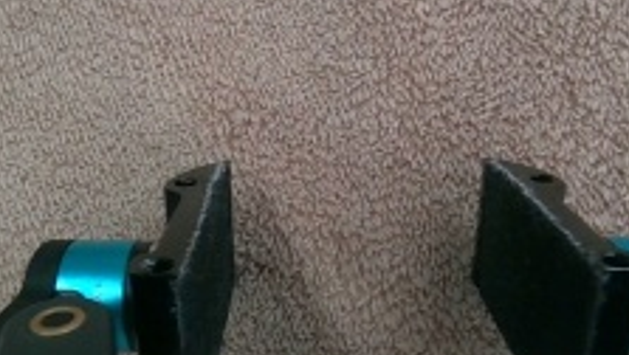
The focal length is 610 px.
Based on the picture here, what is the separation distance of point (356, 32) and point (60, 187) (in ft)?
0.218

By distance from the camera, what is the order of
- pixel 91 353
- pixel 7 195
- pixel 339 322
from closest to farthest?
pixel 91 353, pixel 339 322, pixel 7 195

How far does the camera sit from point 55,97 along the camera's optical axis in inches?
5.02

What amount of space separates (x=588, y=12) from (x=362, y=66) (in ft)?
0.156

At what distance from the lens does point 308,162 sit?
0.339 ft

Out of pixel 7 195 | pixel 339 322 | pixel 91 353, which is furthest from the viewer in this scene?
pixel 7 195

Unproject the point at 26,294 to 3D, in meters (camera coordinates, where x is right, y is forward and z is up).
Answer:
(-0.035, 0.074, -0.014)

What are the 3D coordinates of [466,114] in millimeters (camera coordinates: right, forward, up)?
(25, 104, 11)

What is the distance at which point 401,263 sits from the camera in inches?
3.81

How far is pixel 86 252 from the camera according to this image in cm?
7.8

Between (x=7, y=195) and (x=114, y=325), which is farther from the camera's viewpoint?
(x=7, y=195)

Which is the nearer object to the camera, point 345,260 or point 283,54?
point 345,260

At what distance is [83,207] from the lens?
0.339ft

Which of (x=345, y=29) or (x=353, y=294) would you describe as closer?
(x=353, y=294)

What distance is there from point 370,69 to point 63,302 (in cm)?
7.7

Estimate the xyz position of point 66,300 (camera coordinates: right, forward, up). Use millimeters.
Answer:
(-28, 68, -14)

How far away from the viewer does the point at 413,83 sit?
0.358ft

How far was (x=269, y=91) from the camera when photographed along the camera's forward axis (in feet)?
0.388

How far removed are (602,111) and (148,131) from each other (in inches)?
3.04

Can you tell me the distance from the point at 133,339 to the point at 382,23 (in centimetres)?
8.5

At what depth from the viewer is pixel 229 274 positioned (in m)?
0.094

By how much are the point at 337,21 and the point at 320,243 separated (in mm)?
54

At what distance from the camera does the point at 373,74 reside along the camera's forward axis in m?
0.118
